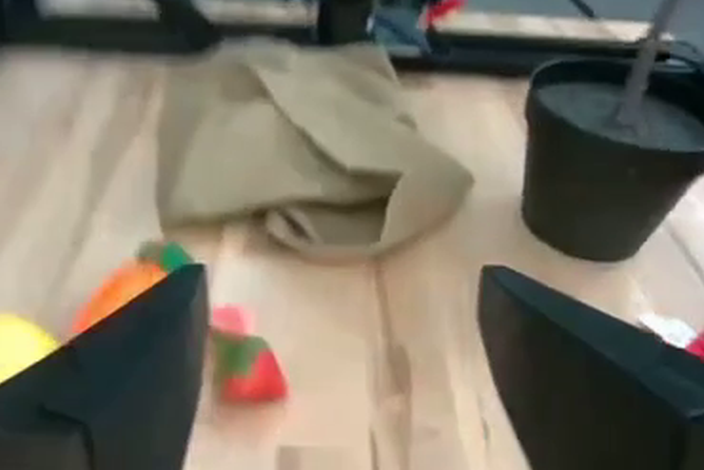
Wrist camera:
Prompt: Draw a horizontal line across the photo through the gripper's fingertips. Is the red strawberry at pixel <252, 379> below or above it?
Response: below

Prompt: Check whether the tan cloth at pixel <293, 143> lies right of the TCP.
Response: no

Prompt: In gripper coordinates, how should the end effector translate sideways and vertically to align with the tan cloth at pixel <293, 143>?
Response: left by 17 millimeters; down by 68 millimeters

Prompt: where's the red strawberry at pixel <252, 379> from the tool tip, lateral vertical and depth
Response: left by 34 millimeters; down by 129 millimeters; forward by 142 millimeters

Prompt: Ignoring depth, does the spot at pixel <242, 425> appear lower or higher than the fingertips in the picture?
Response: lower

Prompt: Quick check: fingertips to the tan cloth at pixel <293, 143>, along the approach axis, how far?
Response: 322 millimeters

